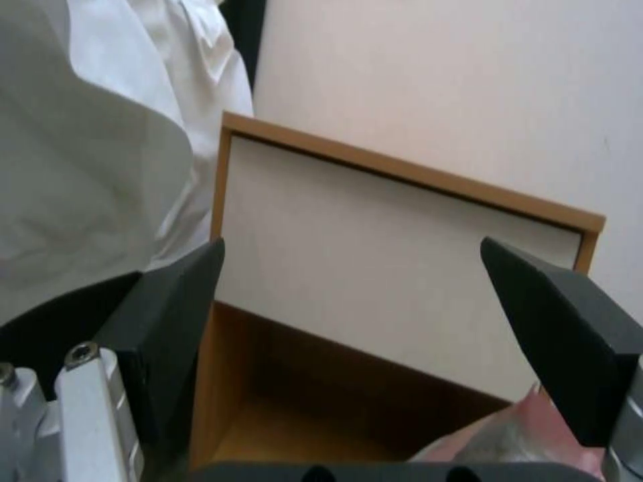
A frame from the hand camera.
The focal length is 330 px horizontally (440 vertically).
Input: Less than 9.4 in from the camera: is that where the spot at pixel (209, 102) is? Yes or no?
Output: no
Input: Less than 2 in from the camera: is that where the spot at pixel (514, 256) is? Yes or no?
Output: no
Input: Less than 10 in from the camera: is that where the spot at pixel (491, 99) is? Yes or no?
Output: no
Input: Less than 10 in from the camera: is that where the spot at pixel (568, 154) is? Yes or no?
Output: no
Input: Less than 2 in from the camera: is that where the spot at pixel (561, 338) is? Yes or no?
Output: no
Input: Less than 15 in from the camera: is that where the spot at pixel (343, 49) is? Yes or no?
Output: no
